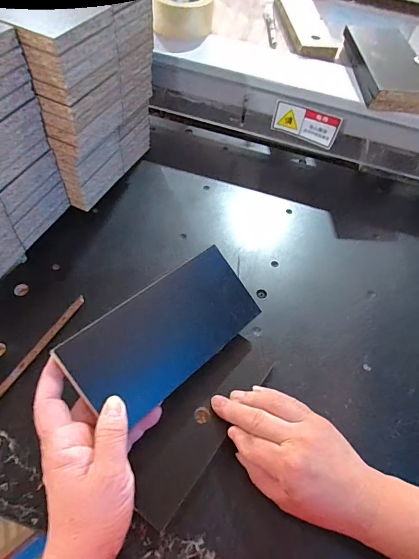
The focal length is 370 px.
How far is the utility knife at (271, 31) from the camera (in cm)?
63.7
